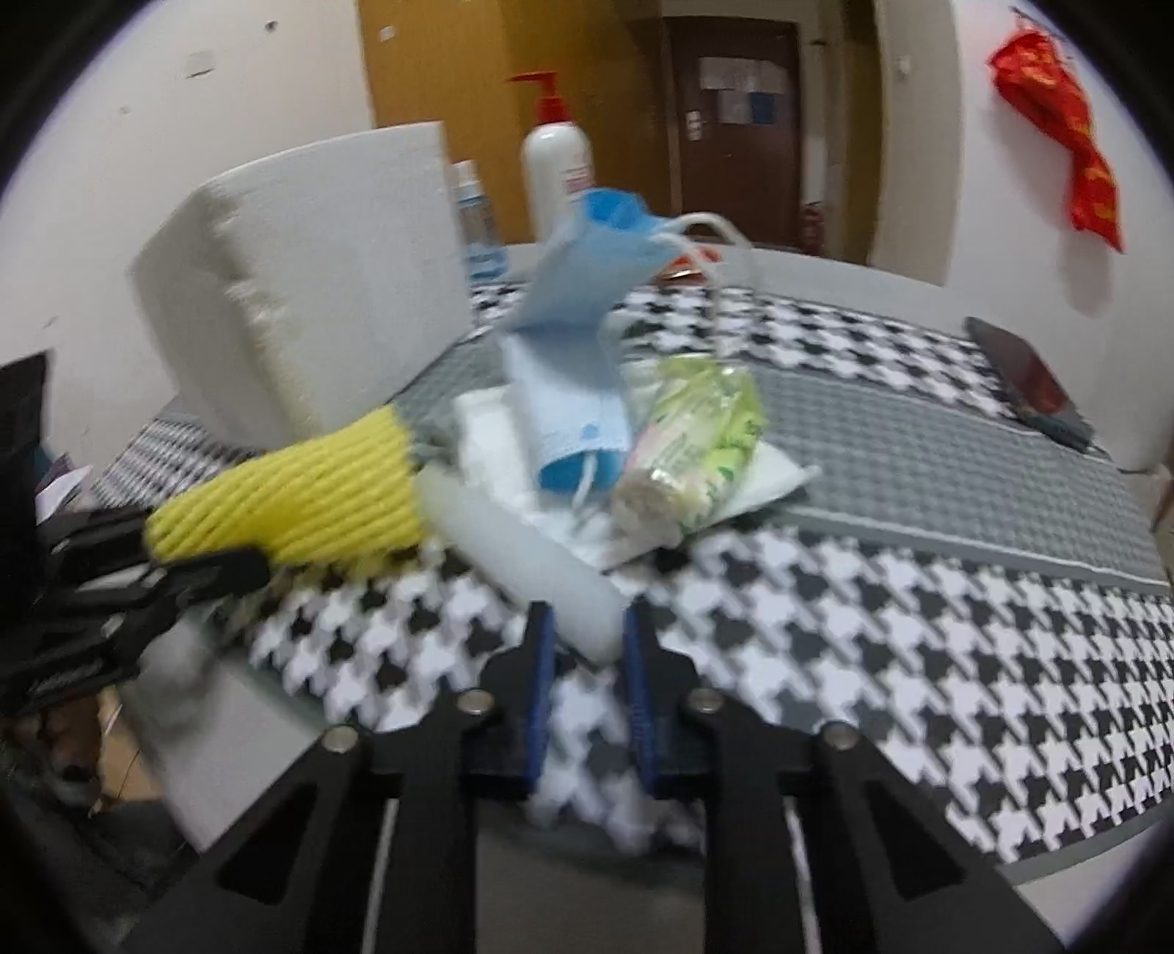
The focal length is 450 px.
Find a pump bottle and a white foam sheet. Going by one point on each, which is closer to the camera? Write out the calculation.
Pump bottle: at (560, 160), depth ≈ 27.5 cm
White foam sheet: at (528, 552), depth ≈ 12.9 cm
Compare the depths: 12.9 < 27.5
Answer: white foam sheet
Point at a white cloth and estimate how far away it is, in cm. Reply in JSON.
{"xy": [764, 478], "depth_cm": 15.3}
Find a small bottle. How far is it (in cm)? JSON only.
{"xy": [474, 214], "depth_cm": 35.8}
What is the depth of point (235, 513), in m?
0.120
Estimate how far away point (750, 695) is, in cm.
10.9
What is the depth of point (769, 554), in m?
0.142
